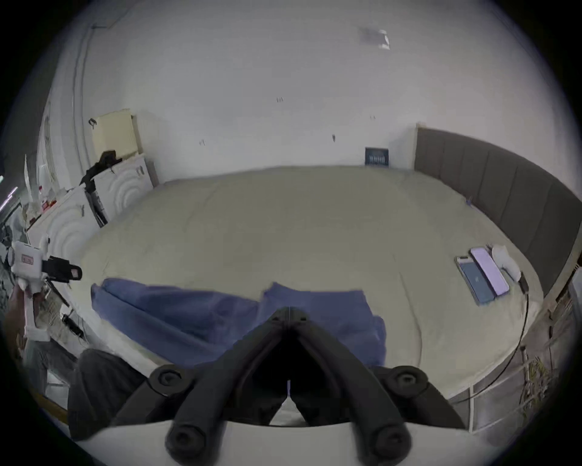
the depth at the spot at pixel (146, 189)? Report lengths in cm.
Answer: 113.4 cm
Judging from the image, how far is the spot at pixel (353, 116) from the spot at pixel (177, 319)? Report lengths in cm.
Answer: 128.3 cm
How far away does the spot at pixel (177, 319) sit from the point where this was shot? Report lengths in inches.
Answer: 8.6 in
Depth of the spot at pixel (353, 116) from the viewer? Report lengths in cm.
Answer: 91.1 cm
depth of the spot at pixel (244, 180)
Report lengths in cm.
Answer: 89.2 cm
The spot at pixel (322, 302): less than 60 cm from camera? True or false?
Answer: true
